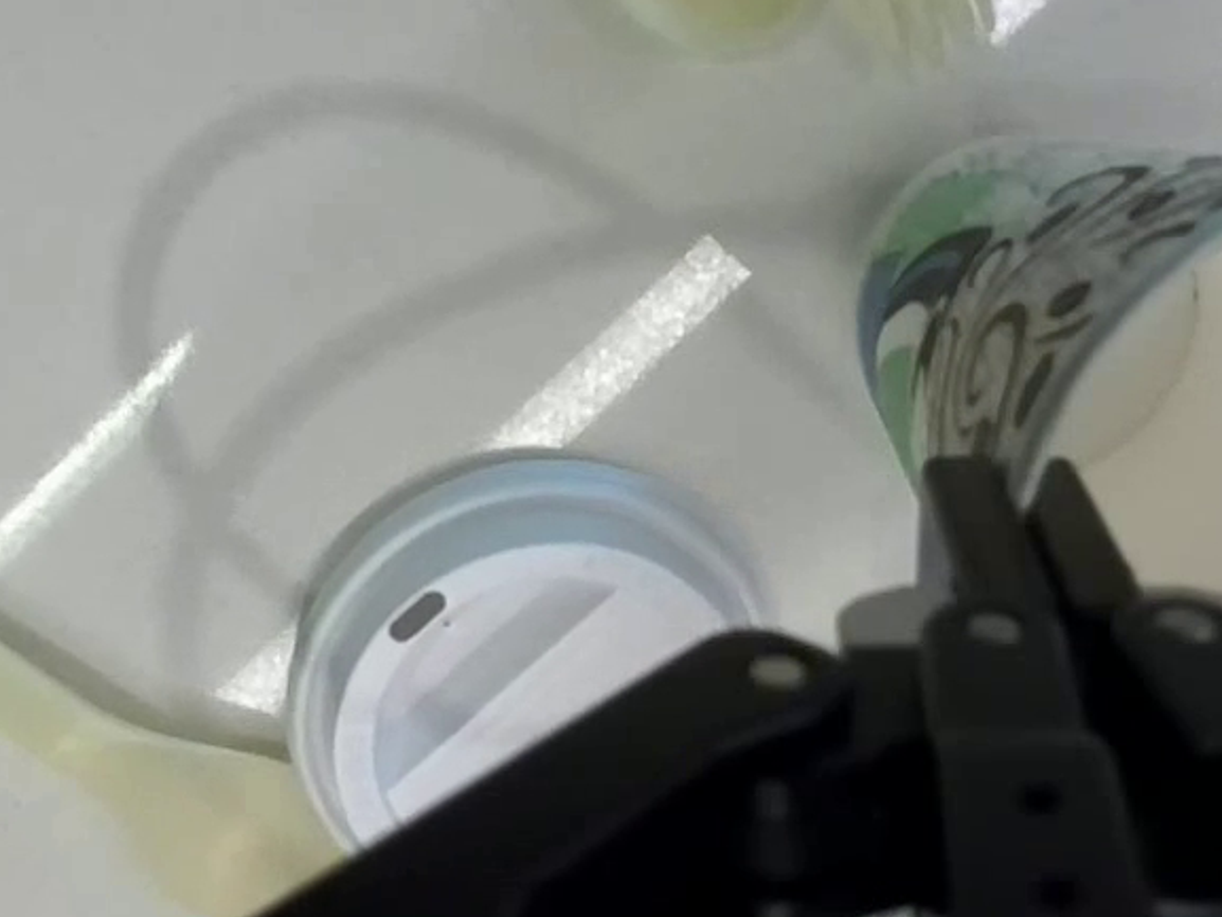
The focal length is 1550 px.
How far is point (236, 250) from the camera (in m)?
0.266
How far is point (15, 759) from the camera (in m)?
0.289
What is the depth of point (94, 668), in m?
0.286
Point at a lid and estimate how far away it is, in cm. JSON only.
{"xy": [536, 574], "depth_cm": 27.2}
